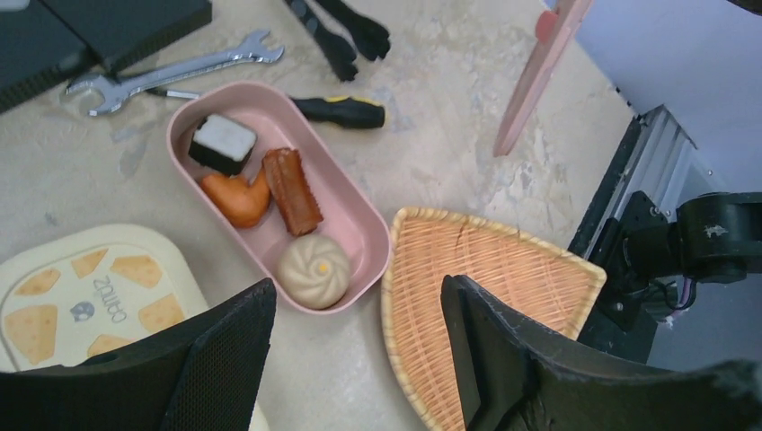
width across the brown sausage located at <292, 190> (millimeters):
30
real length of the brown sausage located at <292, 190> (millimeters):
74
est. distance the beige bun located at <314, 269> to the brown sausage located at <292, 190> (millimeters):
69
